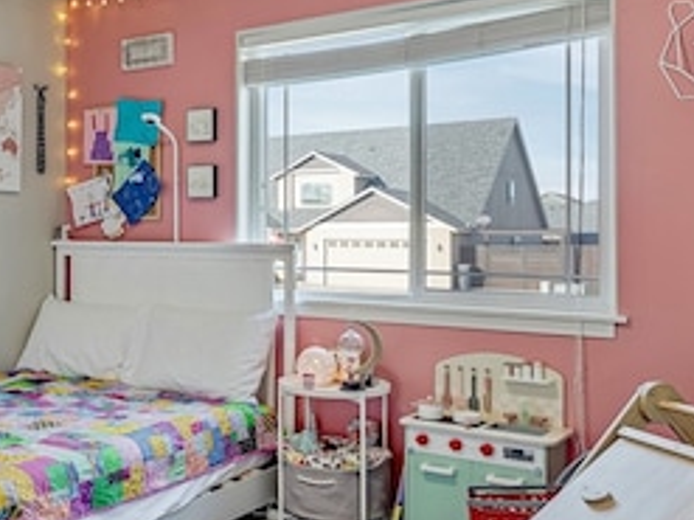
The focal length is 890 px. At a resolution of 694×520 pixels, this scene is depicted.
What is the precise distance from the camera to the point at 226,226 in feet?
13.0

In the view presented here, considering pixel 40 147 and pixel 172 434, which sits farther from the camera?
pixel 40 147

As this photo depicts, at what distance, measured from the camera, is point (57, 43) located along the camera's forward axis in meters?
4.24

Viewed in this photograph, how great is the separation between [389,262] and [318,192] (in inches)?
16.9

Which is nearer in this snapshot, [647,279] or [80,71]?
[647,279]

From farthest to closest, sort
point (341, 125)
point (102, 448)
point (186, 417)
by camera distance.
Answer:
1. point (341, 125)
2. point (186, 417)
3. point (102, 448)

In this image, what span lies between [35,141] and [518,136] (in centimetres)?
218

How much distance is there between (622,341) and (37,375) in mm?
2346

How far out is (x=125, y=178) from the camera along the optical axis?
13.5 feet

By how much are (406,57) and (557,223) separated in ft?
2.83

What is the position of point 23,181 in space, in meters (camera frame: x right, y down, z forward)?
(-1.53, -0.38, 4.05)

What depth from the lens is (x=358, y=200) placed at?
383 cm

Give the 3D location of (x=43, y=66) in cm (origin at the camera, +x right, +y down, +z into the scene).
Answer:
(-148, -95, 415)

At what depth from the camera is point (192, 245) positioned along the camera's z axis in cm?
389

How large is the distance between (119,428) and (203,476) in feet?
1.30

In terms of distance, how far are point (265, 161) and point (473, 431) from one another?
1.48 metres

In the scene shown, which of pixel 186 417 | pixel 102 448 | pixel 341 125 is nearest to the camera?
pixel 102 448

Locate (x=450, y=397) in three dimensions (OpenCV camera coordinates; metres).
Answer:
(0.36, 0.51, 3.51)

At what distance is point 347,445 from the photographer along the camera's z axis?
3.61 meters

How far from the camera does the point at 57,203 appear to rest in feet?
14.0

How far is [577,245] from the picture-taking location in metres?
3.44

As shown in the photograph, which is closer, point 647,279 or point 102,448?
point 102,448

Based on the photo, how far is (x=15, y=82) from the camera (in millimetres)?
3952
